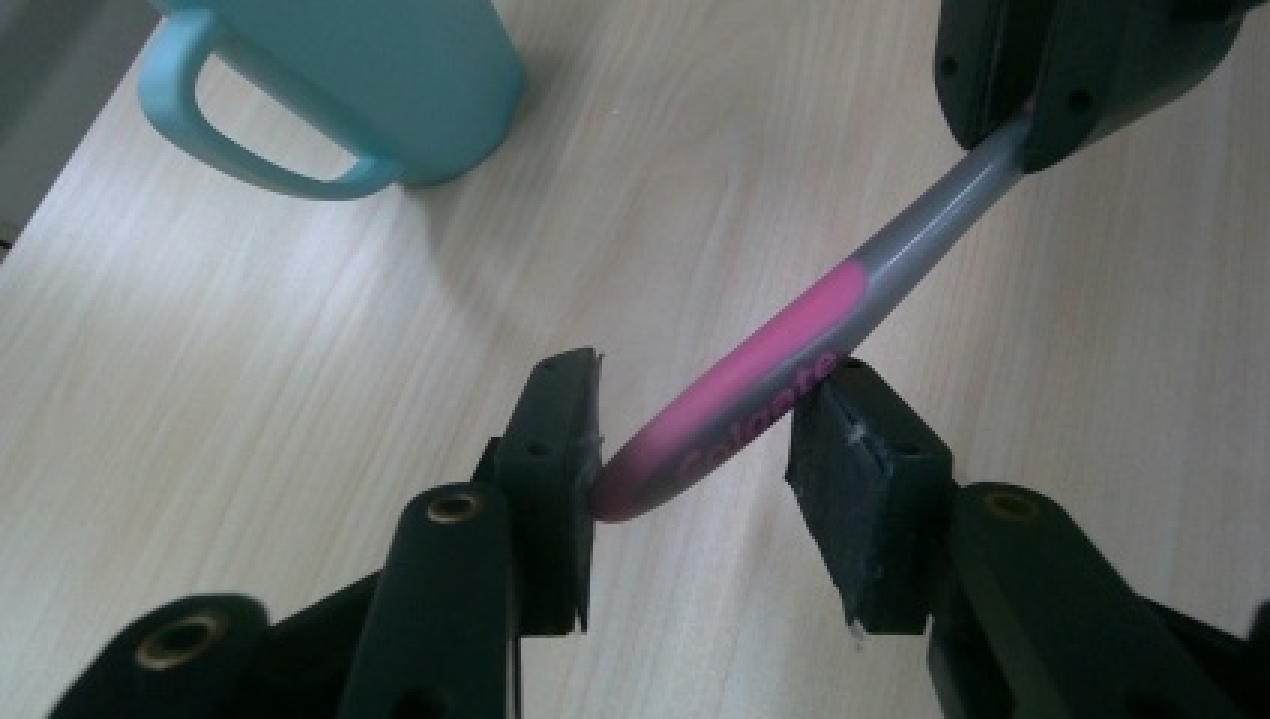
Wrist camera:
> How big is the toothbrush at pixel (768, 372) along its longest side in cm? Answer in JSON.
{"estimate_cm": 7.3}
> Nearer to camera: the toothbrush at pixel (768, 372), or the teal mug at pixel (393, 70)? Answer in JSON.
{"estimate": "toothbrush"}
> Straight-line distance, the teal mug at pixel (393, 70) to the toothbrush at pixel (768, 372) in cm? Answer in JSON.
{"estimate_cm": 18.0}
